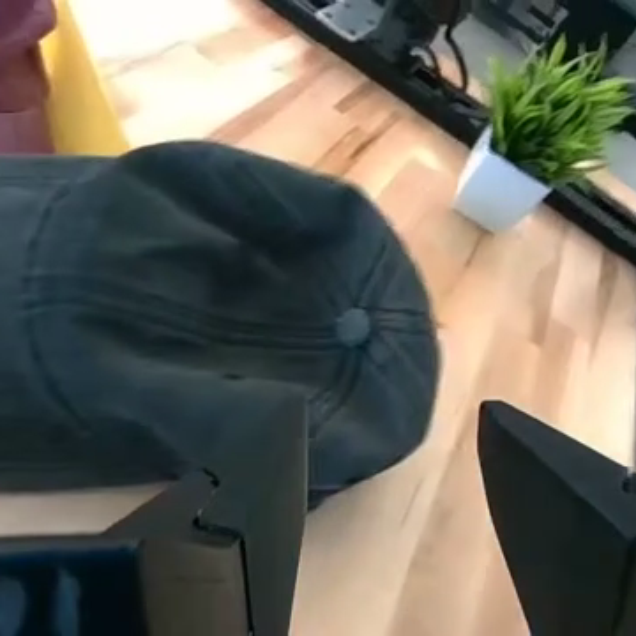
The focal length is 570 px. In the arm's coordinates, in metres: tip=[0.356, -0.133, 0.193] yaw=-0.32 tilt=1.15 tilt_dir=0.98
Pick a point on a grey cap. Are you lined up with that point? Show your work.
Grey cap: pixel (98, 318)
Going straight down, the gripper lands at: (148, 631)
Offset right in the picture ≈ -0.058 m
Offset up in the picture ≈ 0.079 m
Picture right, in the arm's axes = (cos(yaw), sin(yaw)) = (cos(-0.32), sin(-0.32)) = (0.949, -0.315)
Picture up, in the arm's axes = (-sin(yaw), cos(yaw)) = (0.315, 0.949)
Move = offset right * picture right + offset up * picture up = -0.058 * (0.949, -0.315) + 0.079 * (0.315, 0.949) = (-0.030, 0.093) m
Goal = tip + move = (0.356, -0.133) + (-0.030, 0.093) = (0.326, -0.040) m
Length of the move = sqrt((-0.030)^2 + 0.093^2) = 0.098 m
Lined up (within 0.02 m)? 0.098 >= 0.02, so no
